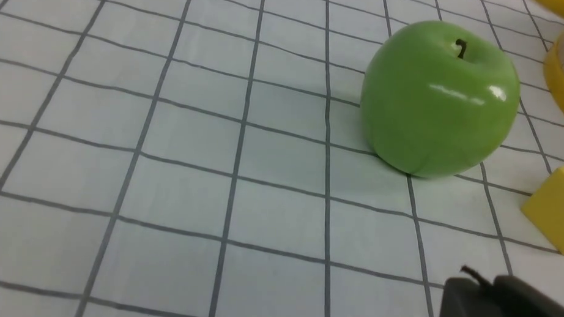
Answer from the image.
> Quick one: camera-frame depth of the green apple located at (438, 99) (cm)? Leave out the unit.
26.6
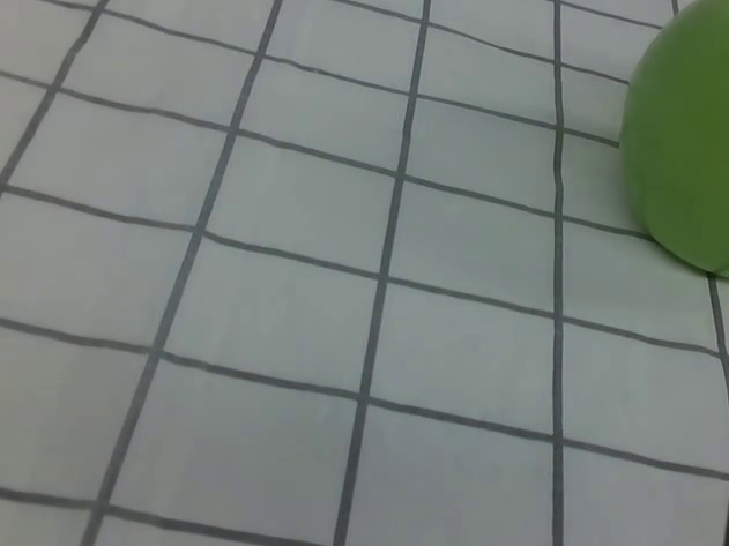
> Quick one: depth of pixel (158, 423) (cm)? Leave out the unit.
23.1
